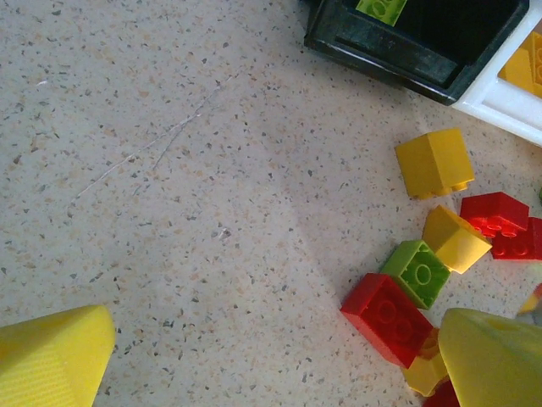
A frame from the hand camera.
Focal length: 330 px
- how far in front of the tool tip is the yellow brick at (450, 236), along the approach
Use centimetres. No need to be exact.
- 12 centimetres more.
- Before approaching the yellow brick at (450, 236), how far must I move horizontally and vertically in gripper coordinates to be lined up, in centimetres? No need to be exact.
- Go 12 centimetres right and 5 centimetres down.
